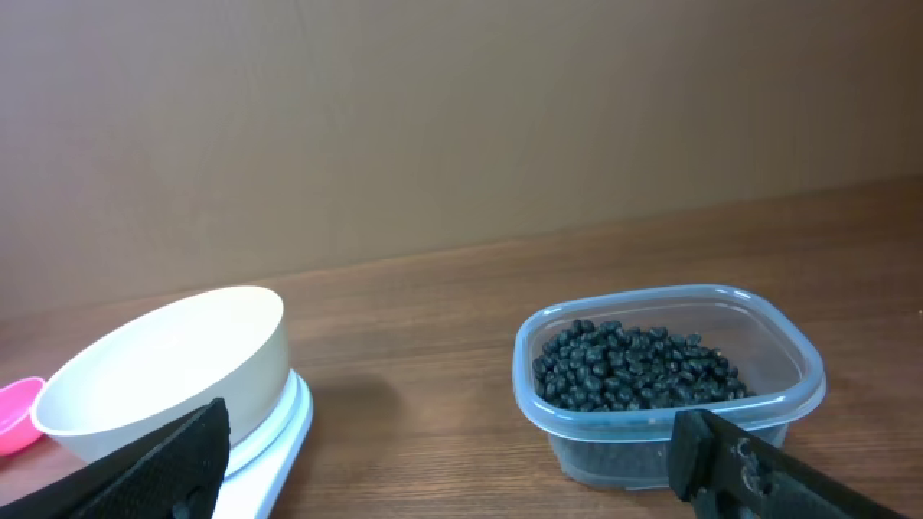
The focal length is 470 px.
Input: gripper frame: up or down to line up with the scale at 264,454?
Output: Shift down.
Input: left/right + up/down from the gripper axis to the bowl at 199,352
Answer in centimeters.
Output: You'd move 22.5 cm left and 17.1 cm down.
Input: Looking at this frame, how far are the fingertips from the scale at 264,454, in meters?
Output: I estimate 0.284 m.
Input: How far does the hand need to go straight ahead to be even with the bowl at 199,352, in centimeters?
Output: Around 26.1 cm forward.
